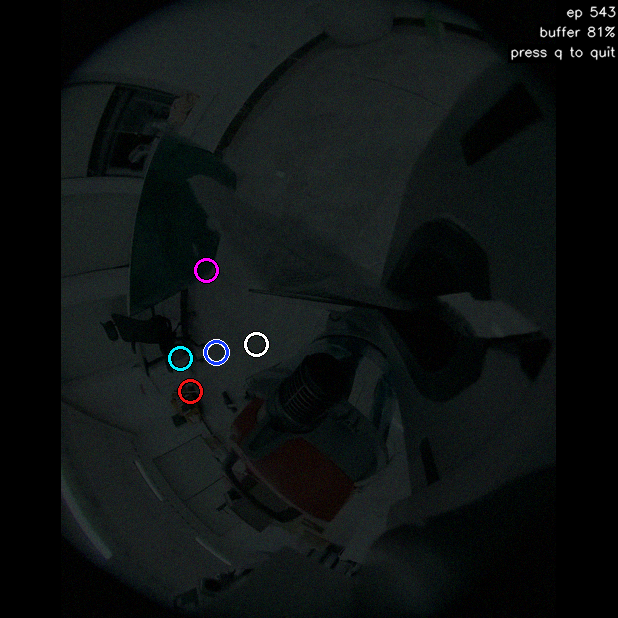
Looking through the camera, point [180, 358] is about 1.578 m away.
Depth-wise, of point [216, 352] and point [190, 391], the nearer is point [216, 352].
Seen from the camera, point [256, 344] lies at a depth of 0.807 m.
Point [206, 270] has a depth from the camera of 0.960 m.
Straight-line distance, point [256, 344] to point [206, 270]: 0.700 m.
